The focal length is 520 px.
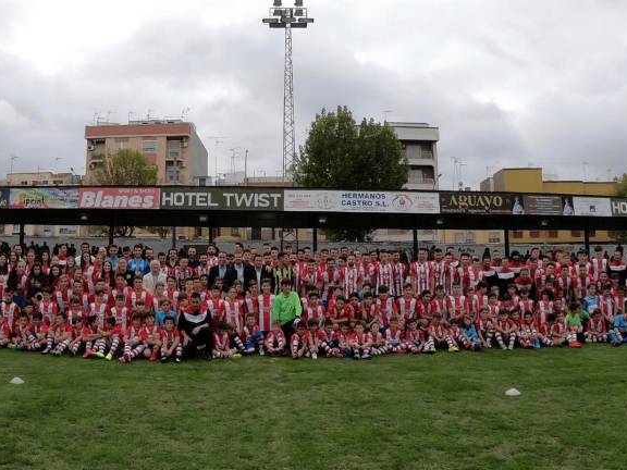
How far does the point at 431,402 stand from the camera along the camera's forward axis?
6.16m

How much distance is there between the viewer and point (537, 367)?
319 inches

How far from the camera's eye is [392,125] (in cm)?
5174

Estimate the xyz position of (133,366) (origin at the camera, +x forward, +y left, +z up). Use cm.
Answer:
(839, 286, -209)

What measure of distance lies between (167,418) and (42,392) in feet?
6.57

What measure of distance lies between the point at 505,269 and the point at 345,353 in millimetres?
4867

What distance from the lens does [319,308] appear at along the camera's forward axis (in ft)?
33.5

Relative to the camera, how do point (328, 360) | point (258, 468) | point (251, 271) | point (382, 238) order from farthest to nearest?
point (382, 238), point (251, 271), point (328, 360), point (258, 468)

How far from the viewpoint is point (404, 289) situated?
1079 centimetres

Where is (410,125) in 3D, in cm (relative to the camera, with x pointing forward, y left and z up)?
(5166, -971, 1089)

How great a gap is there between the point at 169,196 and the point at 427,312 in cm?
1281

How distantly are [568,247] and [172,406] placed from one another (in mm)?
33296

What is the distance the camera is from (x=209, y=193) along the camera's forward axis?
66.9 ft

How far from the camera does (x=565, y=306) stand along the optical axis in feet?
35.5

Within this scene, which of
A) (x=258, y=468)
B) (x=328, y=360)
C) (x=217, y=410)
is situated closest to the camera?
(x=258, y=468)

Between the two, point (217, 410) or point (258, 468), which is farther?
point (217, 410)

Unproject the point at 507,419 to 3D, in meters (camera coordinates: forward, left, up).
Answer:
(5.47, -2.06, -1.96)

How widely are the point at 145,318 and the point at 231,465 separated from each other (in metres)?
5.51

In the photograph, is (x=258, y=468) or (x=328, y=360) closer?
(x=258, y=468)

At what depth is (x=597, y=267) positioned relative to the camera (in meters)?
12.1

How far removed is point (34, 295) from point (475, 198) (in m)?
17.0

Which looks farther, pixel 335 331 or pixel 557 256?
pixel 557 256

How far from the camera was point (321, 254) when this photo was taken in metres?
12.3
